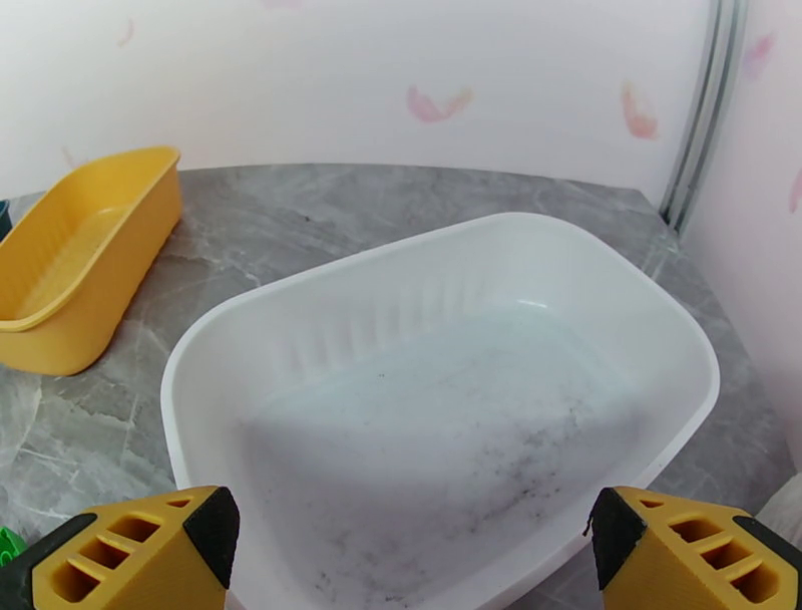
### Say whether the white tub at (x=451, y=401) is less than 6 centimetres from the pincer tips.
No.

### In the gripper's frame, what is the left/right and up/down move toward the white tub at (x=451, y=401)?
1.9 centimetres to the right; 6.3 centimetres down.

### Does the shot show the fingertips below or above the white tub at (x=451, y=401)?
Below.

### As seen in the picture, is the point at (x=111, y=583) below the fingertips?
Yes.

